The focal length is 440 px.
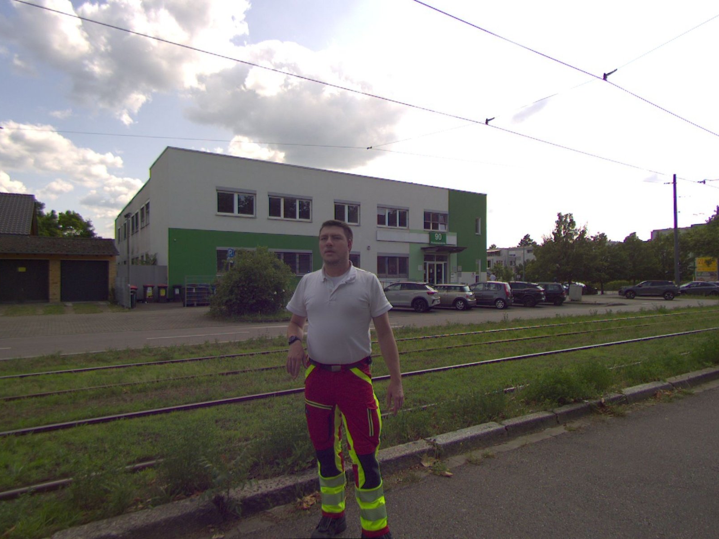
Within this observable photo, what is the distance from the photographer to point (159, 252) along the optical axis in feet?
93.0

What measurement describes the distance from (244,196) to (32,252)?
565 inches

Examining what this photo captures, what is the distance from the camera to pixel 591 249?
44.1 meters

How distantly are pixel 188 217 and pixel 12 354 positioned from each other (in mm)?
19799

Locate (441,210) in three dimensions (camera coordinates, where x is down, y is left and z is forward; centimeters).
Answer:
(-510, -734, 4049)

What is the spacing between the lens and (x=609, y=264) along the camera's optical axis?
47.7 m

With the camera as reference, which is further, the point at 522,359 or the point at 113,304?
the point at 113,304

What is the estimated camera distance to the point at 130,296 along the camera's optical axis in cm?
2235

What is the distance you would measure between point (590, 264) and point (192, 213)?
41253mm

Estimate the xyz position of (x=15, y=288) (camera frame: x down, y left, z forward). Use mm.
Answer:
(948, 18211, 22449)

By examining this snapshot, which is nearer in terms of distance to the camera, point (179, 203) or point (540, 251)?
point (179, 203)

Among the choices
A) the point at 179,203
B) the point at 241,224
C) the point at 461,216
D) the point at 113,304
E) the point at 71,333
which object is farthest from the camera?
the point at 461,216

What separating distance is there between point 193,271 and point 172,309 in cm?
784

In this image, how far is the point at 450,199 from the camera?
40945 mm

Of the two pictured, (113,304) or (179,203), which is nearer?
(113,304)

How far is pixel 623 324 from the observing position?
1317 centimetres

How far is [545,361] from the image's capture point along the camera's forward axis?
305 inches

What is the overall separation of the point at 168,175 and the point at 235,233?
537cm

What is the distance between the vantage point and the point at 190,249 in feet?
90.1

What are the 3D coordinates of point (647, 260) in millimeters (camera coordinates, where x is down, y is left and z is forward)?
(-995, -32505, 51884)

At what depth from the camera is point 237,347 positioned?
8.80 meters

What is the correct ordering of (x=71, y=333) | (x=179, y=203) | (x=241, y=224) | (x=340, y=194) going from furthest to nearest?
(x=340, y=194), (x=241, y=224), (x=179, y=203), (x=71, y=333)

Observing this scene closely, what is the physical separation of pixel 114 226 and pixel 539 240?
154 ft
